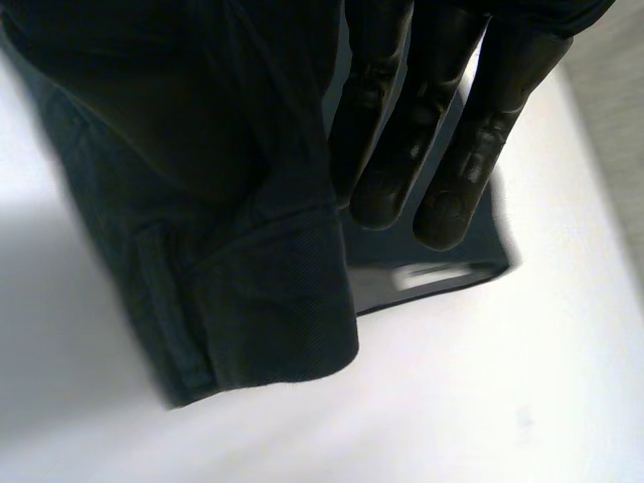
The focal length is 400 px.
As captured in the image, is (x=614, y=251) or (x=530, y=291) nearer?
(x=530, y=291)

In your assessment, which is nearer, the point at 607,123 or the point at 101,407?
the point at 101,407

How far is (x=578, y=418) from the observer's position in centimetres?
38.2

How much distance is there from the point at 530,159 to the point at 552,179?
0.052 m

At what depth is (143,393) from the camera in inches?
7.06

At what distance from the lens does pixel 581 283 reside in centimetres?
46.2

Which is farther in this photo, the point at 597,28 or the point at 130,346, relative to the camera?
the point at 597,28

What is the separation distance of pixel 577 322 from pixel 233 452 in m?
0.402

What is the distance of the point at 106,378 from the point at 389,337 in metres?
0.171

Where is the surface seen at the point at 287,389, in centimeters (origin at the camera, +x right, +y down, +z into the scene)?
(-1.7, 8.3, 21.7)

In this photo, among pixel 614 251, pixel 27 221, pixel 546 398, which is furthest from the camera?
pixel 614 251

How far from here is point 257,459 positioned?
0.199m

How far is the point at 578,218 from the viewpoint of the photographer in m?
0.509

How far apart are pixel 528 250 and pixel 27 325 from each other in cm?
41.7

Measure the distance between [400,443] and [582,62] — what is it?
62.9cm

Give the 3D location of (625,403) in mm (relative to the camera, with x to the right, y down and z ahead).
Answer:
(355, 191, 454)

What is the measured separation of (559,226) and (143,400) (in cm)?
47.4

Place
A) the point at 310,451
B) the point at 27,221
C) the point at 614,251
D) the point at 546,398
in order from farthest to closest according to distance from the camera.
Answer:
the point at 614,251 > the point at 546,398 > the point at 310,451 > the point at 27,221

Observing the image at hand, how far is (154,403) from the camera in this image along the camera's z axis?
0.594 ft

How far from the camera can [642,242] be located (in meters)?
0.567

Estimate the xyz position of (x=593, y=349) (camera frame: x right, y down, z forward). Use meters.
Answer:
(0.306, 0.124, 0.437)

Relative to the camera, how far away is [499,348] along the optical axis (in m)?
0.335

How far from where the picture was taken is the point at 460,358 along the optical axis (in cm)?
30.3
